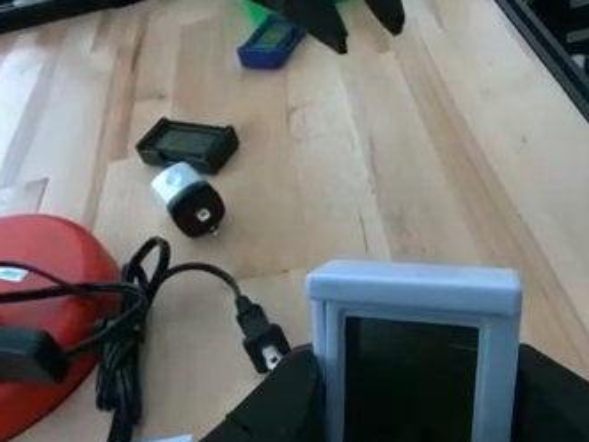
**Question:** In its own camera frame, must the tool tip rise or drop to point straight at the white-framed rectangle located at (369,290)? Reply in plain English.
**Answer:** Camera frame says up.

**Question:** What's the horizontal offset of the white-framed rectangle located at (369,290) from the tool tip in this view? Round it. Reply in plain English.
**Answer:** It's 1 cm to the left.

